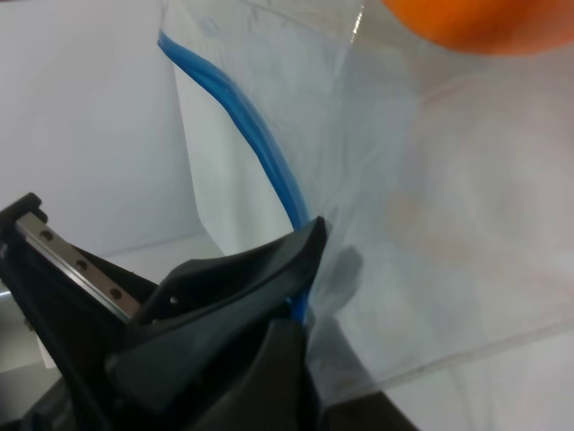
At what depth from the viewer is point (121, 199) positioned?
2.403 ft

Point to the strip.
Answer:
[247, 125]

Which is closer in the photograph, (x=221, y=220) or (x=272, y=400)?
(x=272, y=400)

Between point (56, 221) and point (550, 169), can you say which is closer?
point (550, 169)

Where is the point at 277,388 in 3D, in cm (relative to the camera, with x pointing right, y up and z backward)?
(-0.1, -2.7, -8.7)

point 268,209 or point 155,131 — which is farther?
point 155,131

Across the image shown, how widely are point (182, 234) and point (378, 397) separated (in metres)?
0.724

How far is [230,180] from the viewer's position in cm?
54.9

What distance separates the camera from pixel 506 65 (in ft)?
0.612

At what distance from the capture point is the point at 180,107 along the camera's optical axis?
0.679m

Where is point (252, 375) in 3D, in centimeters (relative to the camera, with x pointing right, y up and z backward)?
(-0.5, -2.6, -9.2)

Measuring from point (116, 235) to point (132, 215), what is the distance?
0.039 m

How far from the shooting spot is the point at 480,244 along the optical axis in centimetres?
21.1

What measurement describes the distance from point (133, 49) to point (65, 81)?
0.087 metres

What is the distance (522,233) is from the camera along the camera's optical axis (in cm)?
19.3

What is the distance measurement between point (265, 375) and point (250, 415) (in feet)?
0.037

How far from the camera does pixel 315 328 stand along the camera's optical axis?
109mm

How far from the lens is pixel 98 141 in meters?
0.682
